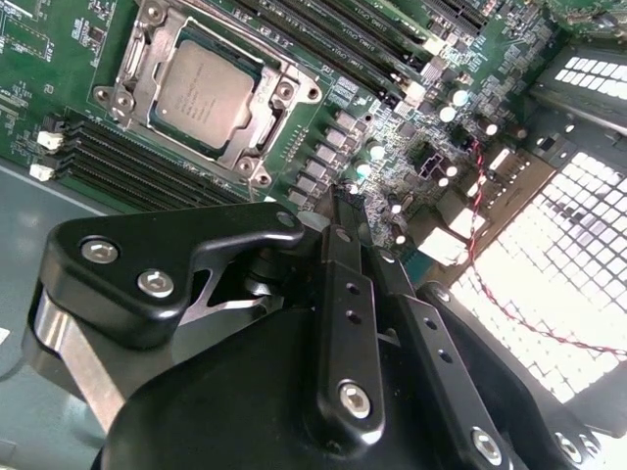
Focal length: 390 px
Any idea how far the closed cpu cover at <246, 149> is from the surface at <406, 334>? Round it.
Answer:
about 15 cm
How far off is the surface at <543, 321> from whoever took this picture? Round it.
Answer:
about 16 cm
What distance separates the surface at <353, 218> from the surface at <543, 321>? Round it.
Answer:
about 9 cm
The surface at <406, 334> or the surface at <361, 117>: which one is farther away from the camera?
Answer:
the surface at <361, 117>
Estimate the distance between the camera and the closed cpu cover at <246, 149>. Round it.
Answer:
about 21 cm
